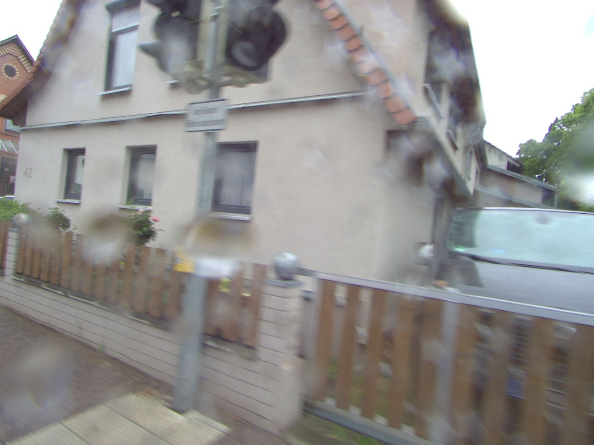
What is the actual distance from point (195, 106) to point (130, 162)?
416cm

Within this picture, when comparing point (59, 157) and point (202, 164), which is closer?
point (202, 164)

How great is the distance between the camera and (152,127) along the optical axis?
5835 mm

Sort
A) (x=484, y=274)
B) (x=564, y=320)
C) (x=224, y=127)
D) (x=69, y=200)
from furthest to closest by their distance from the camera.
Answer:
(x=69, y=200) > (x=224, y=127) > (x=484, y=274) > (x=564, y=320)

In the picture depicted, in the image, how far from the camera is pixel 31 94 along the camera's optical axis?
7834 millimetres

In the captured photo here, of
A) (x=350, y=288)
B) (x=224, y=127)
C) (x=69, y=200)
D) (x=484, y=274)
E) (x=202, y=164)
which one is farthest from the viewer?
(x=69, y=200)

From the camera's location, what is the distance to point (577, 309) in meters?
2.27

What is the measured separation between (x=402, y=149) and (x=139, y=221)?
3.50 metres

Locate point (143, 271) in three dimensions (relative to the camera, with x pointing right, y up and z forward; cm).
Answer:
(-204, -63, 481)

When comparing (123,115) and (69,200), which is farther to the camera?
(69,200)

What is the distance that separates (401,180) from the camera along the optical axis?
4637 millimetres

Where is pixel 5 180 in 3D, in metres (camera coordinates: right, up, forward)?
(-17.10, 2.39, 21.22)

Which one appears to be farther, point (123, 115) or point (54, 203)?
point (54, 203)

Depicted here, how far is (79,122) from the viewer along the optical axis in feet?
23.1

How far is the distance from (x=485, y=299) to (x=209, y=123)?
2.07 metres

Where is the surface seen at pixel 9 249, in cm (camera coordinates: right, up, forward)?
(-354, -32, 442)

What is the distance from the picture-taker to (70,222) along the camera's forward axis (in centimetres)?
673

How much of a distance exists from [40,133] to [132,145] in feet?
10.1

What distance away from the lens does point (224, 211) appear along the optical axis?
5.17 meters

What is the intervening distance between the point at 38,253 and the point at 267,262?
2661 millimetres

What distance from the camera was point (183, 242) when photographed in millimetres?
5342

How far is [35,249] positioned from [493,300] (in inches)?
183

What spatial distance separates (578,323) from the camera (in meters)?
1.90
